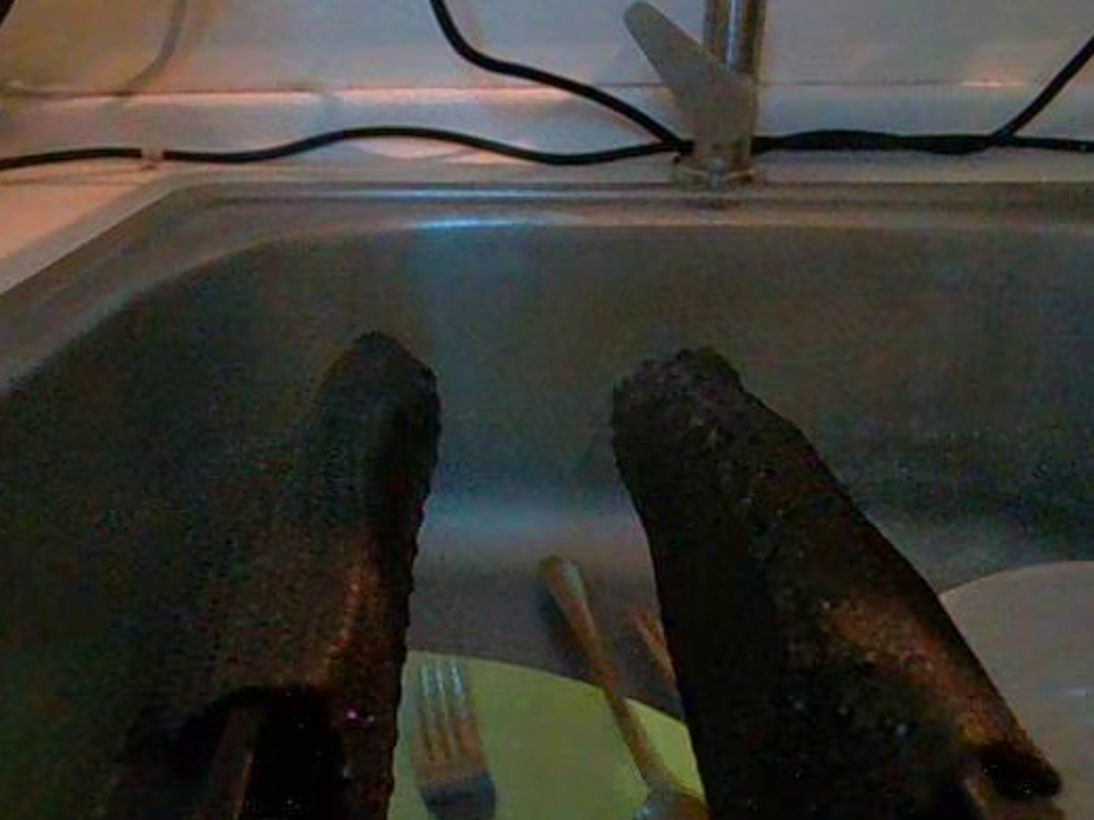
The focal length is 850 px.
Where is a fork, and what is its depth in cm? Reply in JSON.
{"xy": [452, 772], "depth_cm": 29.7}
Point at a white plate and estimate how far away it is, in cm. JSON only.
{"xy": [1061, 631], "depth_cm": 29.7}
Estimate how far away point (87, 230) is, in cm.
36.5
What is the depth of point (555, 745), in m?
0.308
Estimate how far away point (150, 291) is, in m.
0.313
